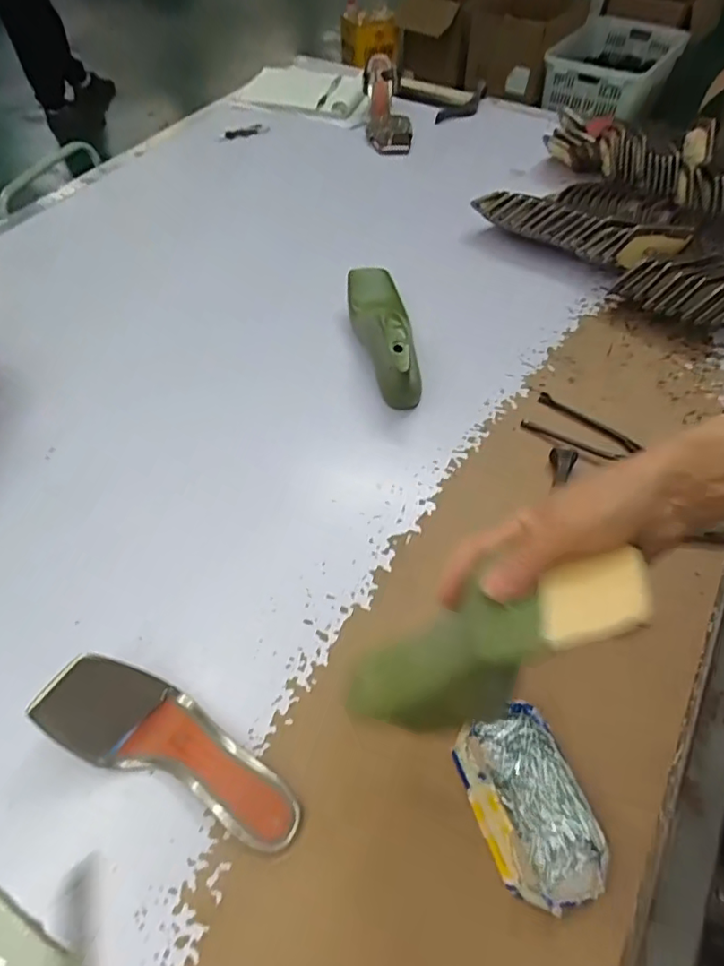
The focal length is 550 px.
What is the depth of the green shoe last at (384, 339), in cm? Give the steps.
Endpoints: (358, 268), (414, 408)
Real size ≈ 19.4 cm
Size in pixels = sqrt((414 - 358)^2 + (408 - 268)^2) = 151 px
Depth = focal length * real size / size in pixels = 550 * 19.4 / 151 = 70.7 cm
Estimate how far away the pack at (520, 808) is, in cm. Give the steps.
Endpoints: (485, 722), (578, 906)
Real size ≈ 16.1 cm
Size in pixels = sqrt((578 - 485)^2 + (906 - 722)^2) = 206 px
Depth = focal length * real size / size in pixels = 550 * 16.1 / 206 = 43.0 cm
